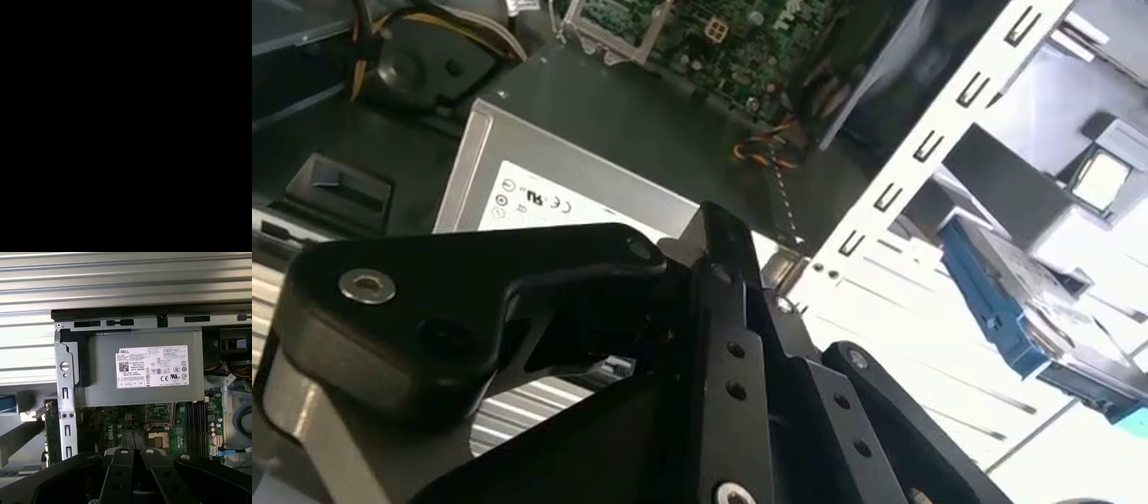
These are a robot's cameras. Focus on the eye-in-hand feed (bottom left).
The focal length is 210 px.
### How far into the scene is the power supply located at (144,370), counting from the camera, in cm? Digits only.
22

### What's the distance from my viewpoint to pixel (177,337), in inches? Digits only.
9

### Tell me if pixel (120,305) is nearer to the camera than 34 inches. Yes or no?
yes

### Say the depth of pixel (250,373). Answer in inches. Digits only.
14

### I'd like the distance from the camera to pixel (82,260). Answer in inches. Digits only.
14

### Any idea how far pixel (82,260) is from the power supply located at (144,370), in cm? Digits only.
27

